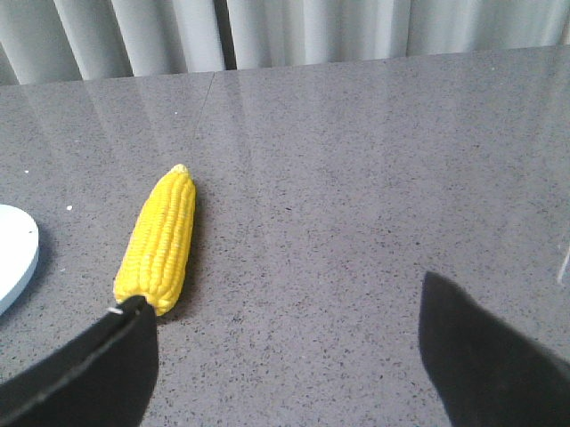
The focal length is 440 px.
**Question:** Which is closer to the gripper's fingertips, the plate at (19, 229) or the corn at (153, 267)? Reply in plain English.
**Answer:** Between the corn at (153, 267) and the plate at (19, 229), the end-of-arm tool is nearest to the corn.

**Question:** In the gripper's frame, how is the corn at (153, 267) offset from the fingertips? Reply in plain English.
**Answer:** Measured from the fingertips in the gripper's frame, the corn at (153, 267) lies 4.0 inches left, 3.5 inches down and 7.6 inches forward.

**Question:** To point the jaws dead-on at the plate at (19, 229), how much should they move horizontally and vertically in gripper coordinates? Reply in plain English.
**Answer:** The in-plane displacement from the gripper axis to the plate at (19, 229) amounts to 10.3 inches left and 4.1 inches down.

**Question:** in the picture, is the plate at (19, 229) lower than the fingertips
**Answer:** No.

